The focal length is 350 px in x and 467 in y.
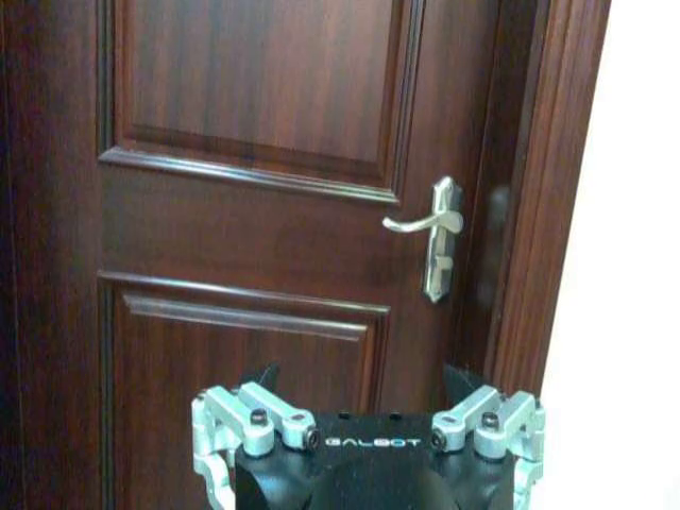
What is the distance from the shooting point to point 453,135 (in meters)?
0.536

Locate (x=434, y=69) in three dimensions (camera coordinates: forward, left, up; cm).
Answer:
(52.1, -13.5, 21.5)

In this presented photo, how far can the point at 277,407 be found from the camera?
148mm

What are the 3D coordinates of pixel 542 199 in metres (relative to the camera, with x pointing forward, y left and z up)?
(0.441, -0.253, 0.058)

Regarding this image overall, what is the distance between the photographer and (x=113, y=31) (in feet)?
1.596

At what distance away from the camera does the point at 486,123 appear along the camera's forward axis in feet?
1.731

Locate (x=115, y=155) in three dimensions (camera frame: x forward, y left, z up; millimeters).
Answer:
(507, 338, 114)

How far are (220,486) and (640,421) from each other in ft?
2.068

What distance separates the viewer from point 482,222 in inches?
20.54

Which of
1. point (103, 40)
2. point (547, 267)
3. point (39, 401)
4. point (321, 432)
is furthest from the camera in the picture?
point (39, 401)

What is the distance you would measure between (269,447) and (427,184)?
46.1 centimetres

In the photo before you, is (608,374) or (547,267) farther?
(608,374)

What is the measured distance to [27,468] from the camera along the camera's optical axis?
57.0cm

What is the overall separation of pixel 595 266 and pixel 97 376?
767 millimetres

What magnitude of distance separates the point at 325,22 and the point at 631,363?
0.586 m

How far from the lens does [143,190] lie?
0.517 meters

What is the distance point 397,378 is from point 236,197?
344 millimetres

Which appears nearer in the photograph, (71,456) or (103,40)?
(103,40)

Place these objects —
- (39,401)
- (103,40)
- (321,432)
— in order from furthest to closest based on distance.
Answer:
(39,401) → (103,40) → (321,432)

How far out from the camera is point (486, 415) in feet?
0.458

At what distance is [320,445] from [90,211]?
0.542 m

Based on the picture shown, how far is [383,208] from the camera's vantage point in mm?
543

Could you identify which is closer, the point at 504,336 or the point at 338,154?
the point at 504,336
